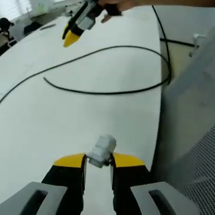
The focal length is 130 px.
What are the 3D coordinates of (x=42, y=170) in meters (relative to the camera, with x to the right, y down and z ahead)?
(-0.138, 0.142, 0.232)

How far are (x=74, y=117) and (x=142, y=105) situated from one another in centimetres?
17.1

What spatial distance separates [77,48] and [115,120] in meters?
0.42

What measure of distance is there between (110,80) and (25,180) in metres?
0.36

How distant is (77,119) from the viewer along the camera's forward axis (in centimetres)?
30.9

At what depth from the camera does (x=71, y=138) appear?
0.28 m

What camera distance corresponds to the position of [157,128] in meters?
0.28

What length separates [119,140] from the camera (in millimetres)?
268

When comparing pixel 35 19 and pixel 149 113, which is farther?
pixel 35 19

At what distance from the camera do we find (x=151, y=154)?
240 millimetres

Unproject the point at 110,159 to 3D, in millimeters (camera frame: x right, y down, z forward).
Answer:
(3, 47, 110)

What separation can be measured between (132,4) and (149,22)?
0.69 metres

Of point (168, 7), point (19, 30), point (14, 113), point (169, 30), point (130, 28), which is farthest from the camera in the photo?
point (169, 30)

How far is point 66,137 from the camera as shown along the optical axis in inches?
11.08

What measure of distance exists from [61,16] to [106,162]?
5.593 ft

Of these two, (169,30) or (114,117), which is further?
(169,30)

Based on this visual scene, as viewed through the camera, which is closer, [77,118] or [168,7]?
[77,118]

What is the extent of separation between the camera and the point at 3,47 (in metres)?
1.51

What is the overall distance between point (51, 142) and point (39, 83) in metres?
0.25

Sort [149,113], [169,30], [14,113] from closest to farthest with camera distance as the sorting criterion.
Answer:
[149,113] < [14,113] < [169,30]

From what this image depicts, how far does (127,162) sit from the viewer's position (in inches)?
3.63

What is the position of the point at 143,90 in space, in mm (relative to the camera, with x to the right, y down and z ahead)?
(99, -46, 345)

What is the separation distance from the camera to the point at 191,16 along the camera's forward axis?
4.562 feet
